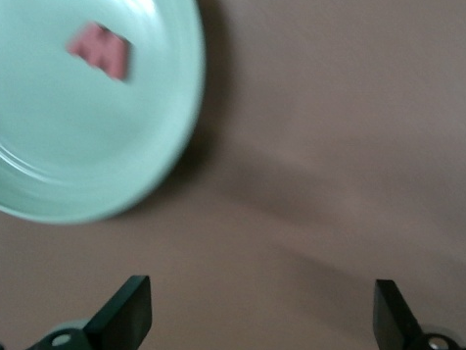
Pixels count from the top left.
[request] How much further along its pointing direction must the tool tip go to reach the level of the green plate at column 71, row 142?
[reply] 8.1 cm
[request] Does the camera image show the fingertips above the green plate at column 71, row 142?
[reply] no
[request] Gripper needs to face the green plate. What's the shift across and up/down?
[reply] left: 12.6 cm and up: 6.3 cm
